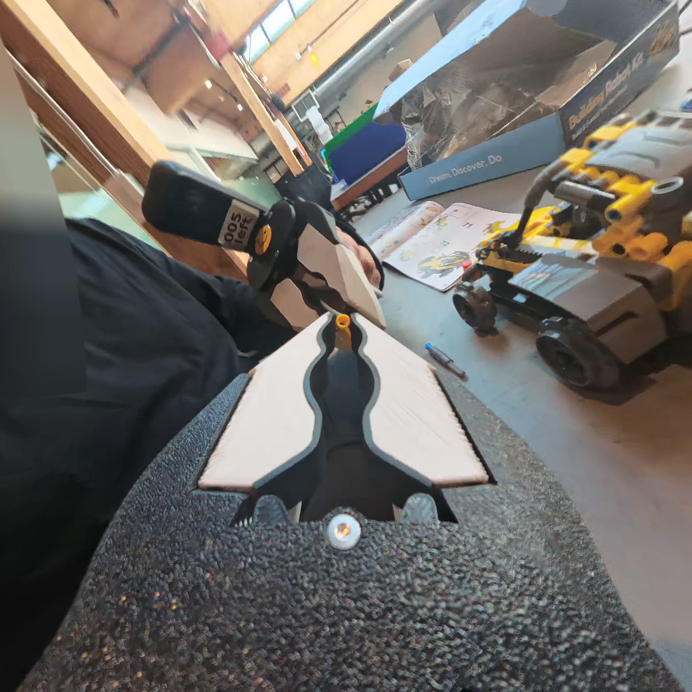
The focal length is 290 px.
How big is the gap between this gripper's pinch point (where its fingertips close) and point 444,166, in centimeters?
47.1

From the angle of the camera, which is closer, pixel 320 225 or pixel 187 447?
pixel 187 447

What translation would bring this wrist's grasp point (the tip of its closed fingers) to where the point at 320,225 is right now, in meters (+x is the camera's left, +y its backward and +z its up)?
(0.017, -0.045, 0.068)

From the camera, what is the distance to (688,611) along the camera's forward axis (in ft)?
0.28

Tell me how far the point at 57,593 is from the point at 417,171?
694mm

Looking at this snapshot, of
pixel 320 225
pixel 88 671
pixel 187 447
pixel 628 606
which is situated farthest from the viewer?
pixel 320 225

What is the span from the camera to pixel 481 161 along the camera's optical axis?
43.1 centimetres

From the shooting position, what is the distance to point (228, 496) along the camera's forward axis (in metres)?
0.06

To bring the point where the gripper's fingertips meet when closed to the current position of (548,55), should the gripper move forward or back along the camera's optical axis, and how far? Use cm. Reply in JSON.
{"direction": "forward", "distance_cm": 23.8}

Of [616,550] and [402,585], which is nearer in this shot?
[402,585]

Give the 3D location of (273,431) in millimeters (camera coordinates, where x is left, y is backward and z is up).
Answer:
(19, -75, -22)

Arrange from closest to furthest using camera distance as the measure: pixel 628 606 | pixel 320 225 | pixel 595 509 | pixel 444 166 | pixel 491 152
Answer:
1. pixel 628 606
2. pixel 595 509
3. pixel 320 225
4. pixel 491 152
5. pixel 444 166

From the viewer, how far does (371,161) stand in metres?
0.88

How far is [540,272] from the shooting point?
0.13 meters

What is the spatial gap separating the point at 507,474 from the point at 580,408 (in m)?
0.11

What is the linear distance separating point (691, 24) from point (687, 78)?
0.868 feet

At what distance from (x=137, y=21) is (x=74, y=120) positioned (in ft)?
14.17

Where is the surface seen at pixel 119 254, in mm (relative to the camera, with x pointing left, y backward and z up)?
(285, -365, 115)

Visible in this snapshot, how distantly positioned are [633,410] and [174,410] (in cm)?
33.3

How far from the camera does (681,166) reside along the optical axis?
10.6cm

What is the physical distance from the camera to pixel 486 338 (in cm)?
21.2

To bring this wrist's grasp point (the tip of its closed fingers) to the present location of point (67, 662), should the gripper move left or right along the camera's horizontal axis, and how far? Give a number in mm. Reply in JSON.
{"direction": "left", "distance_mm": 39}

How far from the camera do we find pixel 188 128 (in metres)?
4.71

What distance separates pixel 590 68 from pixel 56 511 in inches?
26.71

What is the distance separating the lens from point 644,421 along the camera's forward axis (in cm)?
12.3

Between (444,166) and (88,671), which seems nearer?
(88,671)

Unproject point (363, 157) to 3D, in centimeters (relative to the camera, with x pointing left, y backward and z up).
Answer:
(-5.3, -87.3, 56.6)
